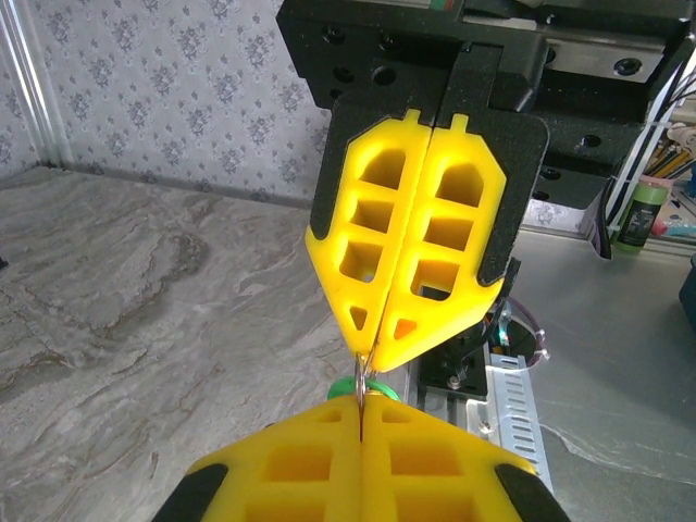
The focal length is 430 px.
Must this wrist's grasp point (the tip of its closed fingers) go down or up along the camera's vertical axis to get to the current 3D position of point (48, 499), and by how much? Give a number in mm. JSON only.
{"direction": "down", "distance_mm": 141}

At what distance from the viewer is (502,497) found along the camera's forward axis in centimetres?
5.6

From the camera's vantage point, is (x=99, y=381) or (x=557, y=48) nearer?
(x=557, y=48)

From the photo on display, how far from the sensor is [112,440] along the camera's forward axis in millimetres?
354

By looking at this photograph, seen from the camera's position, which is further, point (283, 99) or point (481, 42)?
point (283, 99)

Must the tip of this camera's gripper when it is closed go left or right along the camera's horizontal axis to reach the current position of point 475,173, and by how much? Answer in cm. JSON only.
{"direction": "right", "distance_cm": 2.7}

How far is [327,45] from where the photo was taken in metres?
0.117

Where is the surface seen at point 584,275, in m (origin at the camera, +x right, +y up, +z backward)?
(0.346, -0.021, -0.634)

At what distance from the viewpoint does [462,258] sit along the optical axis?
0.328ft

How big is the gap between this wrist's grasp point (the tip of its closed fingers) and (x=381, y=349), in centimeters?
2.0

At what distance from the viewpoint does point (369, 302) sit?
10.6cm

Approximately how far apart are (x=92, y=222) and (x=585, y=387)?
0.691 m

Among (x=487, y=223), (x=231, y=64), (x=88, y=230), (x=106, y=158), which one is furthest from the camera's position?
(x=106, y=158)

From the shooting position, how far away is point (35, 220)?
625 millimetres

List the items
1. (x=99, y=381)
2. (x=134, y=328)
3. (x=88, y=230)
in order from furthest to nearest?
(x=88, y=230), (x=134, y=328), (x=99, y=381)

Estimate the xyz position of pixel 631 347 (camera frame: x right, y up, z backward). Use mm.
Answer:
(335, -103, -509)

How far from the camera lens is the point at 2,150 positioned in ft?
2.450

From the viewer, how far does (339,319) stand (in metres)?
0.109

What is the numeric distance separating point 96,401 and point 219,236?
0.982ft

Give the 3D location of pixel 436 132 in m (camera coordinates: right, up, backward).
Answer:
(0.020, 0.031, -0.101)

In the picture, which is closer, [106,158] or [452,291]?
[452,291]

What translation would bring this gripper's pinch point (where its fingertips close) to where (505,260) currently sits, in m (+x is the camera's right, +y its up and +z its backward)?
(0.033, 0.035, -0.004)

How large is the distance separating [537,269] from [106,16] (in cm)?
80.3

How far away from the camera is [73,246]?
579 millimetres

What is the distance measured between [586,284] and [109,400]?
0.614 m

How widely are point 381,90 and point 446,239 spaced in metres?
0.041

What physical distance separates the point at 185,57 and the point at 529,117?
759mm
